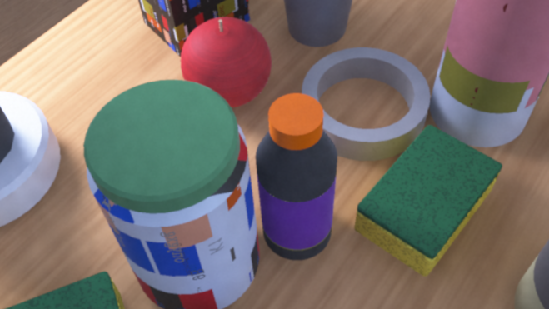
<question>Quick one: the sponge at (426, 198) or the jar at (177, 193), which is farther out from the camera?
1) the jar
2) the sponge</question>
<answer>2) the sponge</answer>
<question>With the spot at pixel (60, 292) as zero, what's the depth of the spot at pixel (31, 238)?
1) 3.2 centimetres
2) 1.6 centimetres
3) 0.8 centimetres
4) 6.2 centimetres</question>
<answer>4) 6.2 centimetres</answer>
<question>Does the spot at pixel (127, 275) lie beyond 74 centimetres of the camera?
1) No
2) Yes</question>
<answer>1) No</answer>
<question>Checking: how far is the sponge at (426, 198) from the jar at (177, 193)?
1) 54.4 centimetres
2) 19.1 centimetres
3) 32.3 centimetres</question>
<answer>2) 19.1 centimetres</answer>
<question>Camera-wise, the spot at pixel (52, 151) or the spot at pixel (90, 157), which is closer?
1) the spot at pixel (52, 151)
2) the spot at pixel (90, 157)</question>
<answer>2) the spot at pixel (90, 157)</answer>
